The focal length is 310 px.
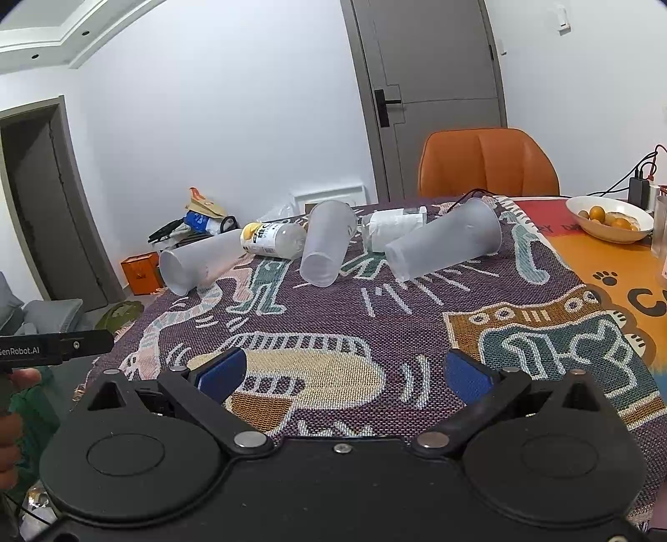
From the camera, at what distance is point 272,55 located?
4.907ft

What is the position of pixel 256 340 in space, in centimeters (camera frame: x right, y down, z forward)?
(-9.8, 7.2, 34.2)

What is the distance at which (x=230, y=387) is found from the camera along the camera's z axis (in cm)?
11.3

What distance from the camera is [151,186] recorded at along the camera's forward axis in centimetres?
195.8

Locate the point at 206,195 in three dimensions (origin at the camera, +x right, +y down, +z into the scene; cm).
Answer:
(-94.4, -57.0, 198.0)

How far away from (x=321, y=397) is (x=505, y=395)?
206 millimetres

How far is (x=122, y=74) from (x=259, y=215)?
5.409 feet

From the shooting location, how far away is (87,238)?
2023 mm

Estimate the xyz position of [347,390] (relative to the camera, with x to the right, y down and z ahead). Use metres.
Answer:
(0.004, 0.097, 0.256)

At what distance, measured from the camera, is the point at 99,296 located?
2.270 meters

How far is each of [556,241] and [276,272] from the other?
0.469 meters

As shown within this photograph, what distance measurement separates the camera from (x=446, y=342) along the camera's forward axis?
282mm

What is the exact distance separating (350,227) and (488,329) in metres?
0.277

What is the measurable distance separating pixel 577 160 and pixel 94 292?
3568 millimetres

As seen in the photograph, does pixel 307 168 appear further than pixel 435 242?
Yes

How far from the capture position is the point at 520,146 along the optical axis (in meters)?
0.802

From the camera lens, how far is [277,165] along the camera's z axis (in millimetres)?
1848

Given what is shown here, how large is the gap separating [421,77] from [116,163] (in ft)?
7.527

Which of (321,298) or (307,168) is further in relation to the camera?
(307,168)

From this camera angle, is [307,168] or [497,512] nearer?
[497,512]

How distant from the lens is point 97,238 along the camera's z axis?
208.3 centimetres

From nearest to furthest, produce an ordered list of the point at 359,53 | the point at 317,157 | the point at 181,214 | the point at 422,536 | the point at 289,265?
the point at 422,536 < the point at 289,265 < the point at 359,53 < the point at 317,157 < the point at 181,214

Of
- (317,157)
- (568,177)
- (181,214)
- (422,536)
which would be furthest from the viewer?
(181,214)
